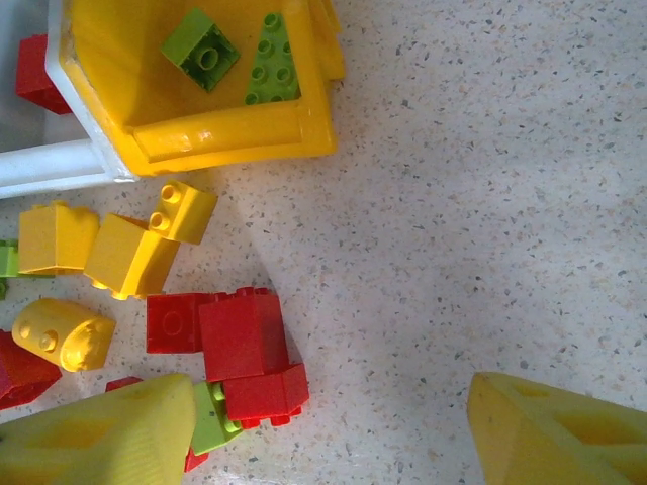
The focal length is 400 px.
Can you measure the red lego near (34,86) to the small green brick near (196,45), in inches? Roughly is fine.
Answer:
5 in.
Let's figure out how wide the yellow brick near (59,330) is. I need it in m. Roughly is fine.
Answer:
0.04 m.
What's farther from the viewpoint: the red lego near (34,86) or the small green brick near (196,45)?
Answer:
The red lego.
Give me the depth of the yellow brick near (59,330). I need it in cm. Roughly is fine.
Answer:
23 cm.
